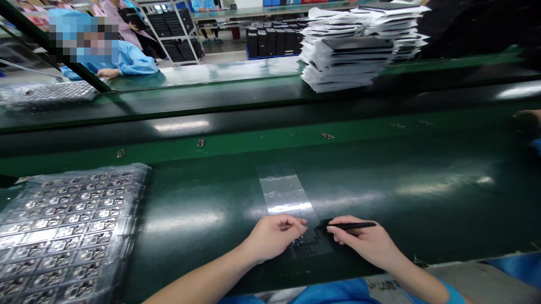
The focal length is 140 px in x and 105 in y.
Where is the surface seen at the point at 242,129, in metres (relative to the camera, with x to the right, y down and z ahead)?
(-0.110, -0.112, 0.539)

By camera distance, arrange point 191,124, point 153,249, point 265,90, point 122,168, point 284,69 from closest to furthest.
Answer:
1. point 153,249
2. point 122,168
3. point 191,124
4. point 265,90
5. point 284,69

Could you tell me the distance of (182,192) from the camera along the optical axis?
362 millimetres

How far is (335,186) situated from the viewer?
39.8 centimetres

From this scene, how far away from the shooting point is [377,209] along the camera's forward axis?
36.5cm

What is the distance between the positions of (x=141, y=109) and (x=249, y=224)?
0.85 metres

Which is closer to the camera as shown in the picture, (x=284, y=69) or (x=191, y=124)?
(x=191, y=124)

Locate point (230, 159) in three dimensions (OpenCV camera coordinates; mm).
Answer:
(-128, 32, 438)

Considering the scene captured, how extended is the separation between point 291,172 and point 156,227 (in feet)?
1.24

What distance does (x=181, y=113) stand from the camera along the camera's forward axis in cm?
61.5

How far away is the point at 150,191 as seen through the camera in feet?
1.18

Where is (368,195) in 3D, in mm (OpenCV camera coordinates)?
(242, 145, 385)

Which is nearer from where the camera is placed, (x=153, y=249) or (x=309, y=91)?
(x=153, y=249)

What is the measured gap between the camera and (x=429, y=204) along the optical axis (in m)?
0.38

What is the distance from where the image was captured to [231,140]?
0.50 metres

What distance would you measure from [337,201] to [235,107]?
1.990ft

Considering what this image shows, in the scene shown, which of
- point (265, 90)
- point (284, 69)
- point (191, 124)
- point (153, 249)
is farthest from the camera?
point (284, 69)

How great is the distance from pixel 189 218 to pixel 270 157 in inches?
11.76

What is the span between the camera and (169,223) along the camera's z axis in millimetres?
314

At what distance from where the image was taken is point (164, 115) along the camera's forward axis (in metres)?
0.61

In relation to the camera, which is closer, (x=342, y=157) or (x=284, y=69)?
(x=342, y=157)

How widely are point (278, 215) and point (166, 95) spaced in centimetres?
92.5

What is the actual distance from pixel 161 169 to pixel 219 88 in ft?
2.04
